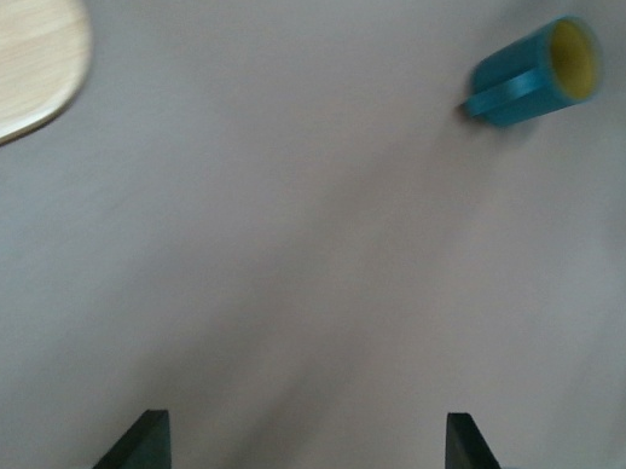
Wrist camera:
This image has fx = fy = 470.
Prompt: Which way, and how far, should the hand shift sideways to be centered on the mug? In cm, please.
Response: right 20 centimetres

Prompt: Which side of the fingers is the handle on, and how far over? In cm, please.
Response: right 18 centimetres

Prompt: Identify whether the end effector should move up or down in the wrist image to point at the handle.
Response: up

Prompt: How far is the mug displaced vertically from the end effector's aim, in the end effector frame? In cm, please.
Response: up 19 centimetres

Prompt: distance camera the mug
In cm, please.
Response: roughly 41 centimetres

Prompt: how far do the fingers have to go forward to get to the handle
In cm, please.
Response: roughly 28 centimetres

